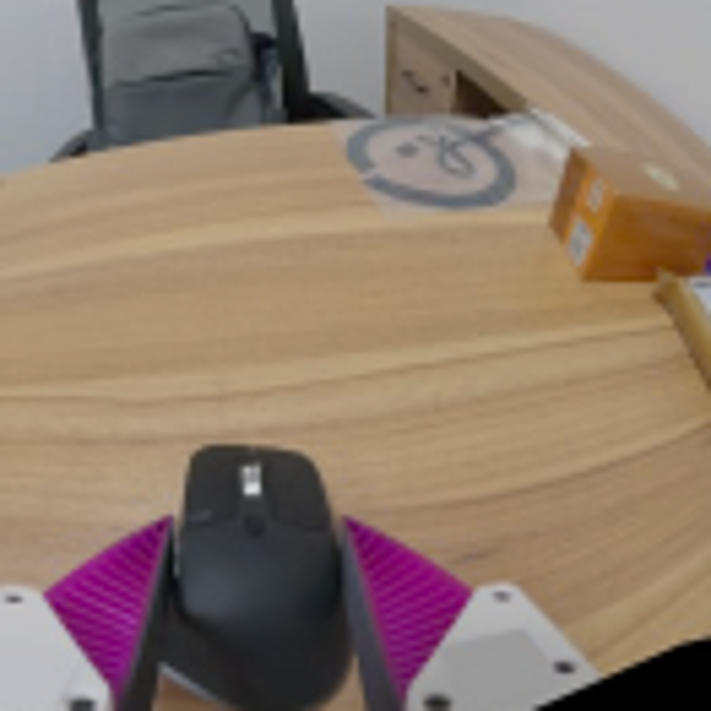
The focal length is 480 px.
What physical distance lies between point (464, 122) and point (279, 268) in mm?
304

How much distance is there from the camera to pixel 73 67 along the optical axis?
1.130 m

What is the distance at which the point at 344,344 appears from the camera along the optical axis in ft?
0.883

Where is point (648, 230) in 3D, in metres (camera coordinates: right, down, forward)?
(0.222, -0.088, 0.290)

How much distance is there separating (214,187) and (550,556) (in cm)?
35.6

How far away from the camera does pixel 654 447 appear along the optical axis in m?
0.239

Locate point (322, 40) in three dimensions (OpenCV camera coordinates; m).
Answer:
(-0.055, -1.012, 1.291)

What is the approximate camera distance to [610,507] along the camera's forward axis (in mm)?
216

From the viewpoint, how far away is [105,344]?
0.256 meters

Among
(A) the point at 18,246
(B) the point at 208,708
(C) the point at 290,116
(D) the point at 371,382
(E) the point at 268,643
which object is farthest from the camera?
(C) the point at 290,116

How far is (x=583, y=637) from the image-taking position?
0.173 meters

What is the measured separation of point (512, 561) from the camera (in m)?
0.198

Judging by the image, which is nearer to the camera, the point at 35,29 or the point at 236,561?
the point at 236,561

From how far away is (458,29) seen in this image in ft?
2.685

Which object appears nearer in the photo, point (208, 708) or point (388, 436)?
point (208, 708)

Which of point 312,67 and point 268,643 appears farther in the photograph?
point 312,67

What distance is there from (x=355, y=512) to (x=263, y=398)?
7.7 centimetres

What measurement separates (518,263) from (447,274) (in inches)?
2.34

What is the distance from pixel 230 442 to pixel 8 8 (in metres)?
1.644

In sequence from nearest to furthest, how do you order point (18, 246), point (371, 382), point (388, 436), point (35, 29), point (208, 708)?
point (208, 708), point (388, 436), point (371, 382), point (18, 246), point (35, 29)

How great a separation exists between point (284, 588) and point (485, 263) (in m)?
0.264

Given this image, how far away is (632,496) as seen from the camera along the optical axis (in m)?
0.219

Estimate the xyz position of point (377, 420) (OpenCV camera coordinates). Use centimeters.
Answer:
(1.2, 3.3, 24.0)
